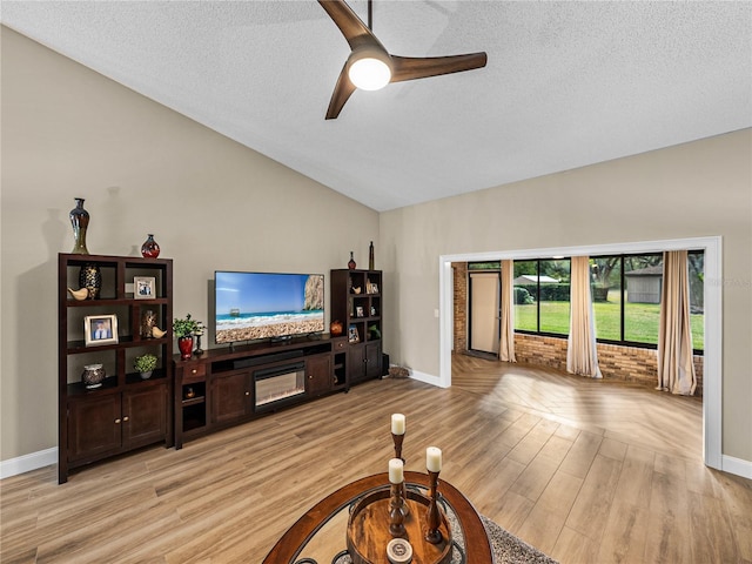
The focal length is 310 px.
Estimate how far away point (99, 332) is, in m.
2.678
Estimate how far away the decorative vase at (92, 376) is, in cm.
263.7
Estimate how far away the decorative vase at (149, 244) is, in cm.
297.5
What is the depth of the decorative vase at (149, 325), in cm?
296.1
